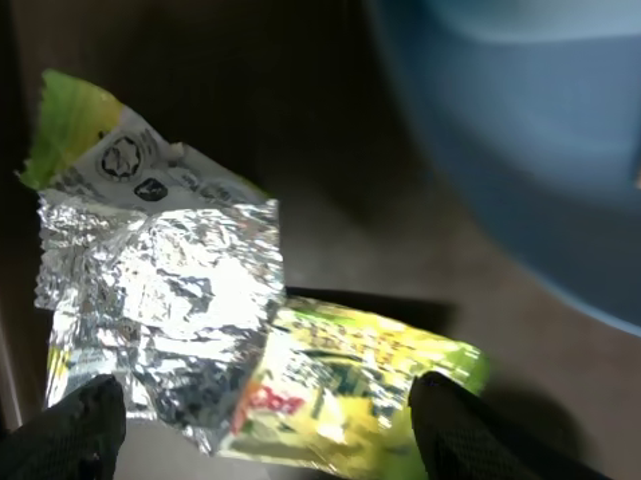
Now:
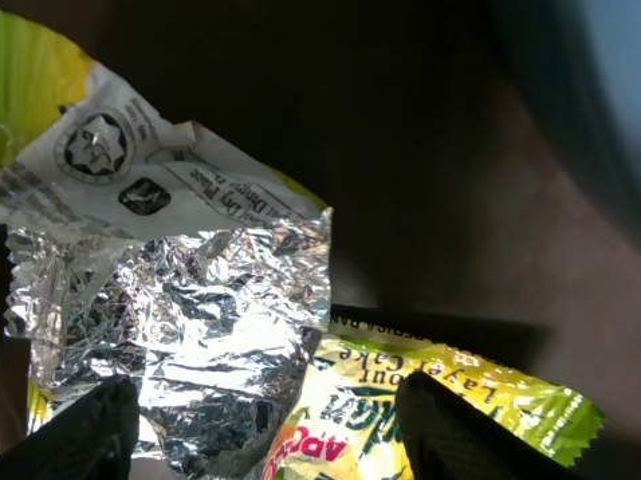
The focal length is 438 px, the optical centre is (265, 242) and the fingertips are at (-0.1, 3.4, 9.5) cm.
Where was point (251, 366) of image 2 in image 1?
[225, 337]
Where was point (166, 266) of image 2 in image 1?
[159, 251]
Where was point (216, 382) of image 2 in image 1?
[197, 353]
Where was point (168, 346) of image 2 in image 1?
[158, 321]
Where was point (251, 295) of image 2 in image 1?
[223, 273]
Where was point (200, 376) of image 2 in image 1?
[183, 346]
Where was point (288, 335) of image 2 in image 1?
[255, 312]
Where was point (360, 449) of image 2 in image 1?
[313, 404]
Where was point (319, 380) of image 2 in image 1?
[278, 344]
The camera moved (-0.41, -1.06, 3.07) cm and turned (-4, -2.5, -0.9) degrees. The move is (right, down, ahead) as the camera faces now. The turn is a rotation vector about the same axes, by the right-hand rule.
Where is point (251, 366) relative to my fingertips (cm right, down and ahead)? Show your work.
Same point in image 1: (225, 337)
Lens distortion: small
With the camera's turn undone = (225, 337) rotated by (4, 2.5, 0.9) degrees = (243, 305)
Parallax in y = 305 - 366 = -61 px
Pixels from centre = 305 - 242 = 63 px
Depth = (focal length * move down - pixels from centre * move ahead) / parallax = (438 * (-1.06) - 63 * 3.07) / (-61) = (-464.28 - 193.41) / (-61) = -657.69 / (-61) = 10.8 cm
Right of the camera = (x - centre x) * depth / focal length = (251 - 265) * 10.8 / 438 = -0.3 cm
Down from the camera = (y - centre y) * depth / focal length = (366 - 242) * 10.8 / 438 = 3.1 cm
Offset = (right, down, depth) - fingertips = (-0.3, 3.1, 10.8) - (-0.1, 3.4, 9.5) = (-0.2, -0.3, 1.3) cm
Between the fingers? maybe
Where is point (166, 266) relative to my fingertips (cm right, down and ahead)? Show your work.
Same point in image 1: (159, 251)
Lens distortion: small
With the camera's turn undone = (159, 251) rotated by (4, 2.5, 0.9) degrees = (179, 219)
Parallax in y = 219 - 266 = -47 px
Pixels from centre = 219 - 242 = -23 px
Depth = (focal length * move down - pixels from centre * move ahead) / parallax = (438 * (-1.06) - (-23) * 3.07) / (-47) = (-464.28 - (-70.61)) / (-47) = -393.67 / (-47) = 8.4 cm
Right of the camera = (x - centre x) * depth / focal length = (166 - 265) * 8.4 / 438 = -1.9 cm
Down from the camera = (y - centre y) * depth / focal length = (266 - 242) * 8.4 / 438 = 0.5 cm
Offset = (right, down, depth) - fingertips = (-1.9, 0.5, 8.4) - (-0.1, 3.4, 9.5) = (-1.8, -2.9, -1.1) cm
Between the fingers? no
